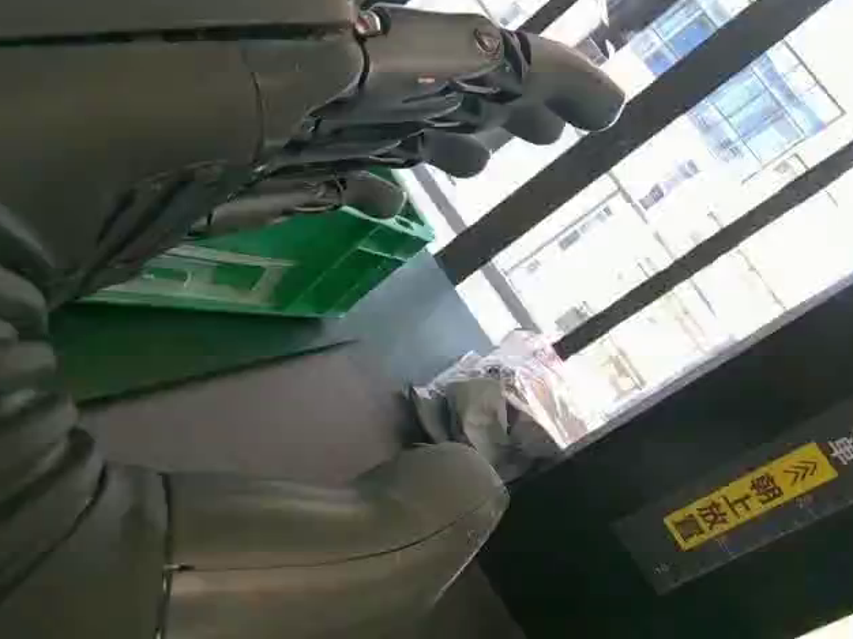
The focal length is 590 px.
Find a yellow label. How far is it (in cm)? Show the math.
Position in the image: (800, 472)
Opposite edges: (672, 535), (827, 458)
Apparent size = √((827 - 672)² + (535 - 458)²) = 173 px
Real size ≈ 10.6 cm
Distance from the camera = focal length × real size / apparent size = 590 × 10.6 / 173 = 36.2 cm
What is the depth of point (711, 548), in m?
0.375
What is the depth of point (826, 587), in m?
0.353
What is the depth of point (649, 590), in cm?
39.1
